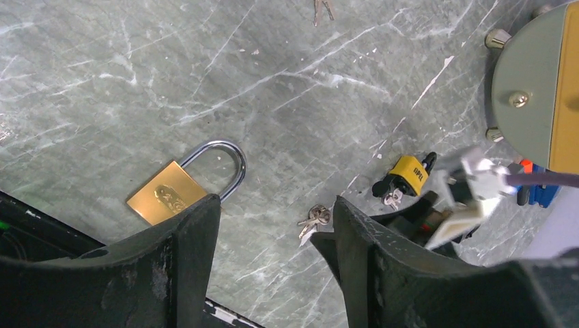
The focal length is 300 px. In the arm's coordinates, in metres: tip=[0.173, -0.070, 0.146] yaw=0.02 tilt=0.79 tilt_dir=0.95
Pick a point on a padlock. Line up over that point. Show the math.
Padlock: pixel (171, 191)
Going straight down, the gripper lands at: (202, 147)
Gap right in the image ≈ -0.032 m
Gap up in the image ≈ -0.032 m
Image right, in the arm's axes = (cos(yaw), sin(yaw)) = (cos(0.02), sin(0.02)) = (1.000, 0.020)
Image up, in the arm's axes = (-sin(yaw), cos(yaw)) = (-0.020, 1.000)
Move = gap right · image right + gap up · image up = -0.032 · (1.000, 0.020) + (-0.032) · (-0.020, 1.000) = (-0.031, -0.033) m
New position = tip + move = (0.173, -0.070) + (-0.031, -0.033) = (0.142, -0.103) m
Length of the move = √((-0.031)² + (-0.033)²) = 0.045 m
Already lined up (within 0.02 m)? 0.045 ≥ 0.02, so no
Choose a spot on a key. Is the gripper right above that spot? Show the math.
Key: pixel (318, 215)
Going straight down, the gripper lands at: (202, 147)
Gap right in the image ≈ 0.131 m
Gap up in the image ≈ -0.097 m
Image right, in the arm's axes = (cos(yaw), sin(yaw)) = (cos(0.02), sin(0.02)) = (1.000, 0.020)
Image up, in the arm's axes = (-sin(yaw), cos(yaw)) = (-0.020, 1.000)
Move = gap right · image right + gap up · image up = 0.131 · (1.000, 0.020) + (-0.097) · (-0.020, 1.000) = (0.133, -0.094) m
New position = tip + move = (0.173, -0.070) + (0.133, -0.094) = (0.306, -0.164) m
Length of the move = √(0.133² + (-0.094)²) = 0.163 m
Lined up (within 0.02 m)? 0.163 ≥ 0.02, so no
